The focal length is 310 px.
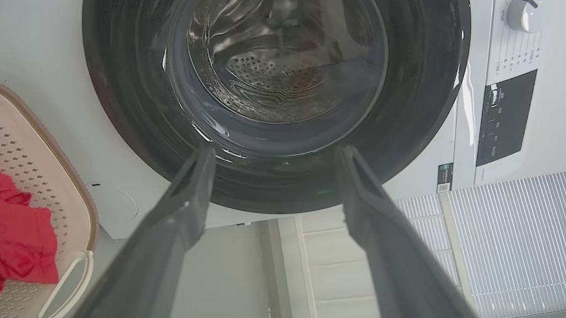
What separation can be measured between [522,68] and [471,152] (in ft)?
0.496

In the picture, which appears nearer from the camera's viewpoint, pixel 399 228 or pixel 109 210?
pixel 399 228

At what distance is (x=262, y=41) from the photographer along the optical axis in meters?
0.456

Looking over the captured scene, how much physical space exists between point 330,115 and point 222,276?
3.334 ft

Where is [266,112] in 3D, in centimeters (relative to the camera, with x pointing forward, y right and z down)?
(53.5, -2.8, -8.1)

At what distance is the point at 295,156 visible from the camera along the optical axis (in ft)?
1.705

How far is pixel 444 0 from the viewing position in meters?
0.348

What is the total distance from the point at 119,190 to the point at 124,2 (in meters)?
0.363

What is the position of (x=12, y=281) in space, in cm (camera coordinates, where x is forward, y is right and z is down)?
(42.2, -37.5, 17.1)

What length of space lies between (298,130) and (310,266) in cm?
180.7

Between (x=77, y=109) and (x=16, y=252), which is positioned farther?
(x=77, y=109)

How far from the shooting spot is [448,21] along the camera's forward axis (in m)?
0.361

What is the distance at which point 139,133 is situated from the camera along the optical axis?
0.464 m

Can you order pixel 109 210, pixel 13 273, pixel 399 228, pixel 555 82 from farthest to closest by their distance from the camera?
1. pixel 109 210
2. pixel 555 82
3. pixel 13 273
4. pixel 399 228

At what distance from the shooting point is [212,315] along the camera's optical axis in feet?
3.778

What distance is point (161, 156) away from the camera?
1.596 feet

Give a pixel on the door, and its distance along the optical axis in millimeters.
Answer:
(282, 32), 445 millimeters

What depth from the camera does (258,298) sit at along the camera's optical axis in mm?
1676
